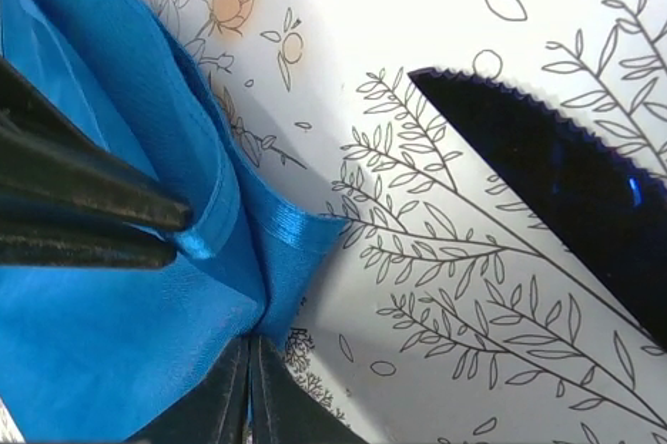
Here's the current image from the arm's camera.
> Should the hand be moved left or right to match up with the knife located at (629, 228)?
right
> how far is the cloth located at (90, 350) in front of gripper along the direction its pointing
approximately 63 millimetres
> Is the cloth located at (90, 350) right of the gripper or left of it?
left
